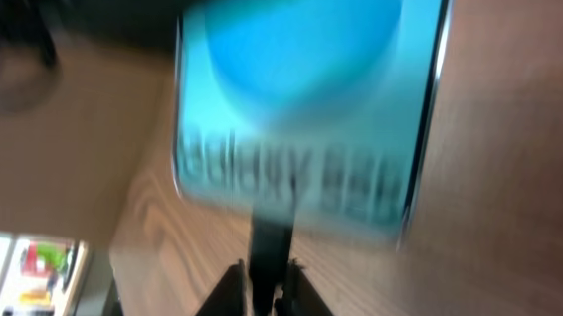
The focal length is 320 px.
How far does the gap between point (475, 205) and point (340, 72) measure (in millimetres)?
121

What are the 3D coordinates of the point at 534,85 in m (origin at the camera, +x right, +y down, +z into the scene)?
(0.116, -0.033, 0.153)

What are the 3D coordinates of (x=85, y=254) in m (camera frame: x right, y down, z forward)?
(-1.004, 0.496, 1.583)

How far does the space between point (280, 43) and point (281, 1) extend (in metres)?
0.01

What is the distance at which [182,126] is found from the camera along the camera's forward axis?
3.77 inches

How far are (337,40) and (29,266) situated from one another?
2.14m

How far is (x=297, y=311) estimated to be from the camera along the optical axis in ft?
0.21

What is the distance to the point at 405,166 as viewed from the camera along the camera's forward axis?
0.07 metres

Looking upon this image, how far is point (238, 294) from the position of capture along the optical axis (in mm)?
73

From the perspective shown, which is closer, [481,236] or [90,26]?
[90,26]

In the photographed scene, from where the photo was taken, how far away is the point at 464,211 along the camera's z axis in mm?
161

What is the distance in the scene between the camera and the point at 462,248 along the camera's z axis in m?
0.16

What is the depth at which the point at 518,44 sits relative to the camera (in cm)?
16.3

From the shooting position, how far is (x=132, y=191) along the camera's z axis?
67.6 centimetres

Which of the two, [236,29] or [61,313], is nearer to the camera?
[236,29]

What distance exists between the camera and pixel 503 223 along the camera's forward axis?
0.483ft

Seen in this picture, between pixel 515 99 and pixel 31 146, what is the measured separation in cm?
71.5

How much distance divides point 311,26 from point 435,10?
27mm

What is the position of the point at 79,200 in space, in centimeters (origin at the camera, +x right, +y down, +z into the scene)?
(-42.2, 8.8, 64.8)

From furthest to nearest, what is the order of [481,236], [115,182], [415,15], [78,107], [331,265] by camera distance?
[115,182], [78,107], [331,265], [481,236], [415,15]

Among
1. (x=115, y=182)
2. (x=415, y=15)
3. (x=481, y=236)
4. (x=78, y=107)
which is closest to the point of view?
(x=415, y=15)

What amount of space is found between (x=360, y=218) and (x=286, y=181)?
0.02 m

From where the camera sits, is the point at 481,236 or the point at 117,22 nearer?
the point at 117,22
